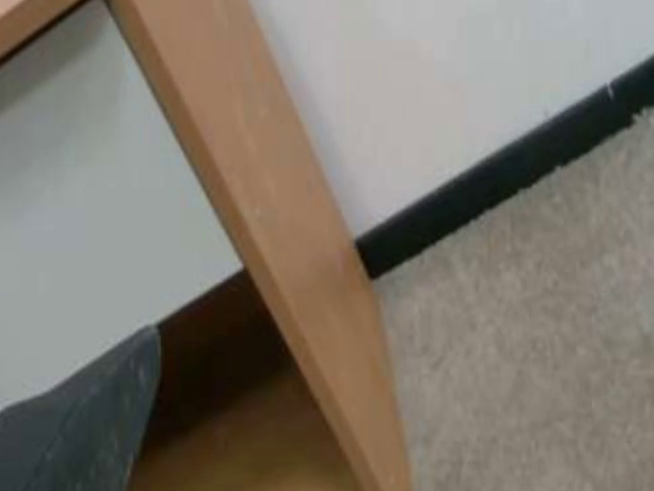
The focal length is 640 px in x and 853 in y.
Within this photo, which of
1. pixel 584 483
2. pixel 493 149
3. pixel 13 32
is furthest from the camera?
pixel 493 149

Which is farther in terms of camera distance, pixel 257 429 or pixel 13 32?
pixel 257 429

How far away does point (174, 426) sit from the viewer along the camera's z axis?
2.423 ft

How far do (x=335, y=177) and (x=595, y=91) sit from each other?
0.32 meters

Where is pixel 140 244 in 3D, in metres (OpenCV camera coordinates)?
(-0.114, 0.000, 0.405)

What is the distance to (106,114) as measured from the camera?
0.37 meters

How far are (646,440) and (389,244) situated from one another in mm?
360

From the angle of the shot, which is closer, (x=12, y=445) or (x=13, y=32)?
(x=12, y=445)

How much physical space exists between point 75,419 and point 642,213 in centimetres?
68.0

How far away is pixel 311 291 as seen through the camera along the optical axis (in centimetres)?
48.8

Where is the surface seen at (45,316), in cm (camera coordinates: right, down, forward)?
(-18.0, 3.4, 42.4)

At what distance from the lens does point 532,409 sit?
58.9 cm

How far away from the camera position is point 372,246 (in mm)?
795

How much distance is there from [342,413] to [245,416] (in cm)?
25.0

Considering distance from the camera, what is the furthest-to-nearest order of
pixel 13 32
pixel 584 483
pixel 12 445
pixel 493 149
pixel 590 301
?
pixel 493 149
pixel 590 301
pixel 584 483
pixel 13 32
pixel 12 445

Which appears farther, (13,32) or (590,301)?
(590,301)

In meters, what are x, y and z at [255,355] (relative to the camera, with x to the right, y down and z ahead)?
(-0.081, 0.095, 0.744)

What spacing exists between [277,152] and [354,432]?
0.19 m

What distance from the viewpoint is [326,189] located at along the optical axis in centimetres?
72.8

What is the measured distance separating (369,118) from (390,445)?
0.966 ft

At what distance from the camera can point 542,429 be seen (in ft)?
1.88

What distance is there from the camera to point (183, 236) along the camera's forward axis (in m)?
0.41

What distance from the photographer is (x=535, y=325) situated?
2.122ft
